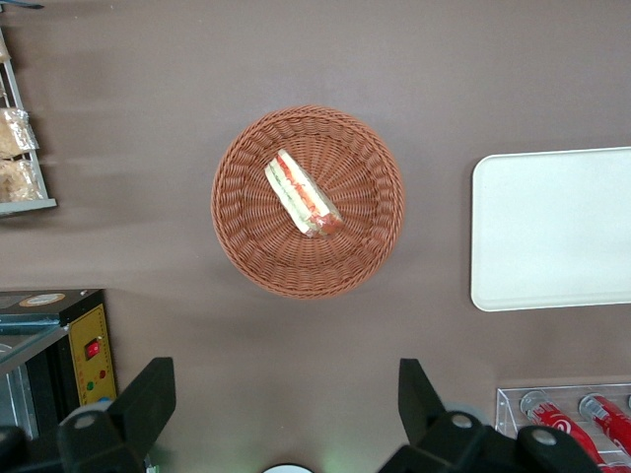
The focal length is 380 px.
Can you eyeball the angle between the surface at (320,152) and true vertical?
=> 89 degrees
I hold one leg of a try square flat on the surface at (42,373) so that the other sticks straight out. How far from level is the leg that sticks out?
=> 87 degrees
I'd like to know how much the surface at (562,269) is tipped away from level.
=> 0 degrees
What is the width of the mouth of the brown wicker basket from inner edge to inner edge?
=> 275 millimetres
